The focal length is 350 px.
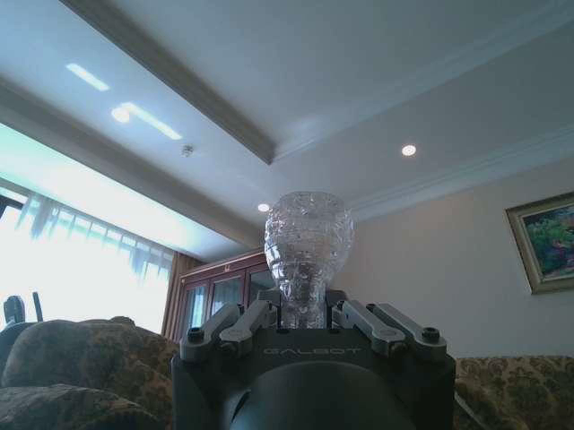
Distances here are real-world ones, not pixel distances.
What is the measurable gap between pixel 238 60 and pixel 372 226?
189.8 cm

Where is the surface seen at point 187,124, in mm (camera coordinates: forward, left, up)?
(2647, 717, 703)

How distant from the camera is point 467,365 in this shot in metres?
2.12

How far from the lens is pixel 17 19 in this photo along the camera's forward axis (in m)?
1.94

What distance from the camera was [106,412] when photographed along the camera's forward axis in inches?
34.00

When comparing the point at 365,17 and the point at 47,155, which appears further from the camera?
the point at 47,155

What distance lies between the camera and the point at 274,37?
2123mm

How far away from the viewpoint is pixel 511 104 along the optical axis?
7.906ft

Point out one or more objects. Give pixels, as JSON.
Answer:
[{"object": "bottle", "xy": [307, 243]}]

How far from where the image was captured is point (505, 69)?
216.8cm

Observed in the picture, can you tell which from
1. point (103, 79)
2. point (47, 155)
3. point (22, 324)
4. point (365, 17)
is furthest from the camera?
point (47, 155)

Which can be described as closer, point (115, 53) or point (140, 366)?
point (140, 366)

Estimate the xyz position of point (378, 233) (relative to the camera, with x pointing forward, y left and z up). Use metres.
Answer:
(3.239, -0.885, -0.152)

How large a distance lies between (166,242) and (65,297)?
1137mm

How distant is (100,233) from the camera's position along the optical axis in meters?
3.64

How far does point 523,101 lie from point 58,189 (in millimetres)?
3763

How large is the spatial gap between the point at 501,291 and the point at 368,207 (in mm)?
1353

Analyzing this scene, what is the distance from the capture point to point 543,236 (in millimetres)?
2393
